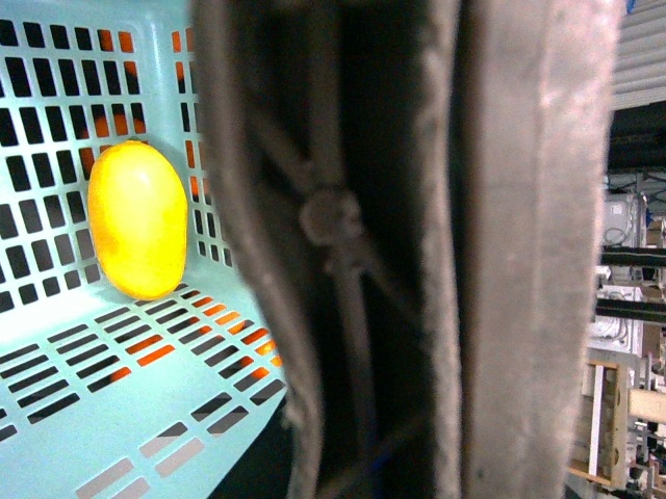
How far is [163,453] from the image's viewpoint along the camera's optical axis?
0.641 ft

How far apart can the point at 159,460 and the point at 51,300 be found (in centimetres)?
15.5

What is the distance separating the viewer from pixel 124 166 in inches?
10.26

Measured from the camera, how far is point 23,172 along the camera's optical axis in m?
0.25

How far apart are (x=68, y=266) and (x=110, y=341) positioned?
64 mm

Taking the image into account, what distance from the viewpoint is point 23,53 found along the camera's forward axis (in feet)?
0.76

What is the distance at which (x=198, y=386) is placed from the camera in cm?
23.5

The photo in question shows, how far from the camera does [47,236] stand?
10.64 inches

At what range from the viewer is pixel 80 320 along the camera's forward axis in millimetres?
288

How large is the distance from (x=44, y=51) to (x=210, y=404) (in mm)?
225

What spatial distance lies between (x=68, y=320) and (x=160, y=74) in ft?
0.60

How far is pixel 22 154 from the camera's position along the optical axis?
0.24m

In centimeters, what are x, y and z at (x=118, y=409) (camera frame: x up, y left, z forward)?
(-8.2, 11.5, 22.0)

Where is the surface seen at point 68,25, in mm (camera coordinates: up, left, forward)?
(138, 159, 247)

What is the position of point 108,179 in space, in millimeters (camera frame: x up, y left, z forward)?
(48, 140, 257)

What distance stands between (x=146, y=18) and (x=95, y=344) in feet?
0.71

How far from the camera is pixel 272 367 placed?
0.25m

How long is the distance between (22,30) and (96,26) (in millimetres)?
41
